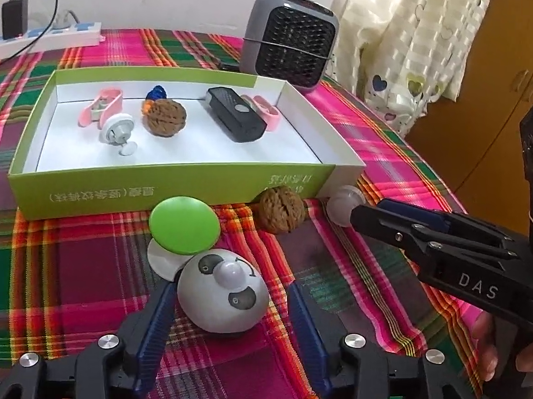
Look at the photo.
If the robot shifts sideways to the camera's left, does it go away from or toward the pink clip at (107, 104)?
toward
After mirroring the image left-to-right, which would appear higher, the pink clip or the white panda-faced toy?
the pink clip
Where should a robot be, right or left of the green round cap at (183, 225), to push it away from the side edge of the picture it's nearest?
left
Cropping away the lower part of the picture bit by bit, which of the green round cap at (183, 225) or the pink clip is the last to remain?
the pink clip
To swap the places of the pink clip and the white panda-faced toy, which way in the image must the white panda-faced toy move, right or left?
left
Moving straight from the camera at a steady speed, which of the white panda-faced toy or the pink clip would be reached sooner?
the white panda-faced toy
